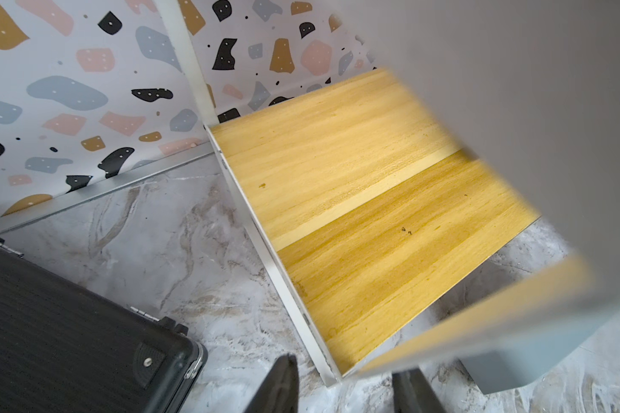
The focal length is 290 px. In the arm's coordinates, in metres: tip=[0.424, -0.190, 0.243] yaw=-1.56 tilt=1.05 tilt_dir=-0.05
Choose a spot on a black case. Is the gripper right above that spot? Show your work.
Black case: at (51, 383)
Where the gripper would land: (322, 395)
Error right in the image ≈ -0.211 m
Error up in the image ≈ 0.004 m
Image right, in the arm's axes = (cos(yaw), sin(yaw)) = (cos(-1.56), sin(-1.56)) = (0.011, -1.000)
Image up, in the arm's axes = (-sin(yaw), cos(yaw)) = (1.000, 0.011)
Move = error right * image right + error up * image up = -0.211 * (0.011, -1.000) + 0.004 * (1.000, 0.011) = (0.002, 0.211) m
Goal = tip + move = (0.424, -0.190) + (0.002, 0.211) = (0.426, 0.021) m
Distance to move = sqrt(0.002^2 + 0.211^2) = 0.211 m
Lined up (within 0.02 m)? 0.211 >= 0.02, so no
